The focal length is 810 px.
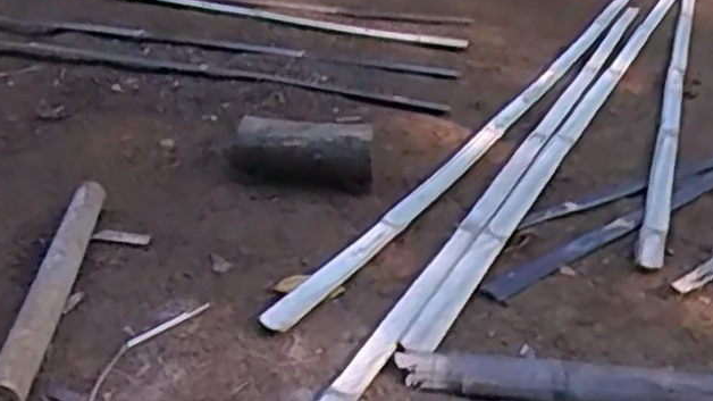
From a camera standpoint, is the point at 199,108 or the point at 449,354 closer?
the point at 449,354

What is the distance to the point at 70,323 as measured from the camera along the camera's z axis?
1227 millimetres

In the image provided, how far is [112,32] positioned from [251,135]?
110.5 cm

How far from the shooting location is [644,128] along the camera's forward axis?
207.3cm

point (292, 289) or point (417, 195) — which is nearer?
point (292, 289)

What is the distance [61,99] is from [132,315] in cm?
107.9

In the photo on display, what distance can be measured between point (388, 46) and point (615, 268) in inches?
58.56

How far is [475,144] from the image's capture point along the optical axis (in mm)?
1909

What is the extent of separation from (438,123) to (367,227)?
62.9cm

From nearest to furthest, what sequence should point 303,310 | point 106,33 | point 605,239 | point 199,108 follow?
point 303,310, point 605,239, point 199,108, point 106,33

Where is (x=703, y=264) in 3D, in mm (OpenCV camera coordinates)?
(640, 118, 1526)

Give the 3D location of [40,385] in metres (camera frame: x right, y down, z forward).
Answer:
(-0.444, 0.260, 1.109)

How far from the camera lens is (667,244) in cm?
156.2

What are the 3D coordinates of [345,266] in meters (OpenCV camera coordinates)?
(-0.019, 0.115, 1.411)

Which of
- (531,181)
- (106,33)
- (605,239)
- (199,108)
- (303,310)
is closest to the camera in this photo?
(303,310)

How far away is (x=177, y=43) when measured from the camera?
2.514 metres

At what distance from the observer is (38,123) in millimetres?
2032

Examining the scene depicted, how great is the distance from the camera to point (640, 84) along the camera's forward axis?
2.355m

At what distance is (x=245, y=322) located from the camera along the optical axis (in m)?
1.263

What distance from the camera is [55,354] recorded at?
1140 millimetres

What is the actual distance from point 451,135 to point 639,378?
0.946m

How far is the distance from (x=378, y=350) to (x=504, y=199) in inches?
23.22

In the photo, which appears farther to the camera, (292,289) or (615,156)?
(615,156)
